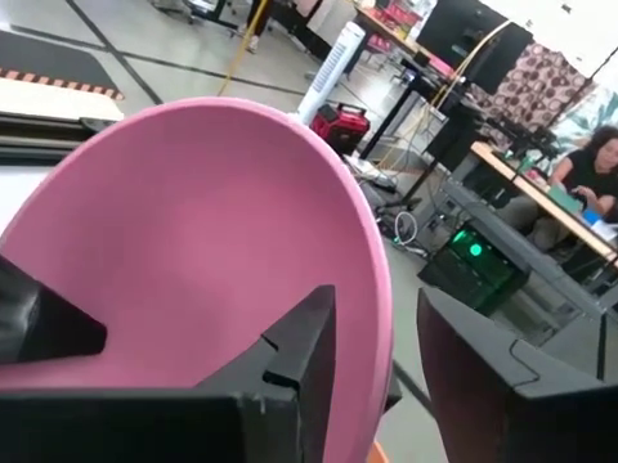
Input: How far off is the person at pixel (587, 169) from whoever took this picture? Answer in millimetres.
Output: Approx. 2734 millimetres.
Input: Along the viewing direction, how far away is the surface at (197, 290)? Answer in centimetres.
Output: Approx. 17.6 centimetres.
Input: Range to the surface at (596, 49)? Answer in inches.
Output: Approx. 131.7 inches.
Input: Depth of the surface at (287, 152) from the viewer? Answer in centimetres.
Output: Approx. 13.9 centimetres.
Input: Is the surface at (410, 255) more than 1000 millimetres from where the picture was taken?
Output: Yep.
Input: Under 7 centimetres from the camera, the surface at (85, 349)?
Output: Nope.
